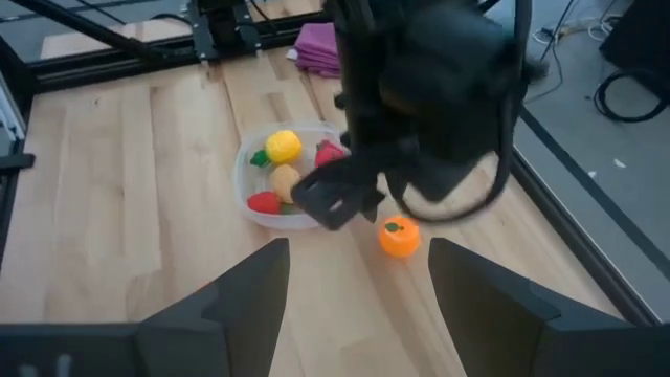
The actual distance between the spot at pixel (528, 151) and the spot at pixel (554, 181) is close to 19 centimeters.
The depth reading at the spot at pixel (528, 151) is 165 centimeters.
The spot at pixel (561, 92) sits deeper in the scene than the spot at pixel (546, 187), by 138 centimeters.
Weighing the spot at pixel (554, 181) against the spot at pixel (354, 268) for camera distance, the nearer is the spot at pixel (354, 268).
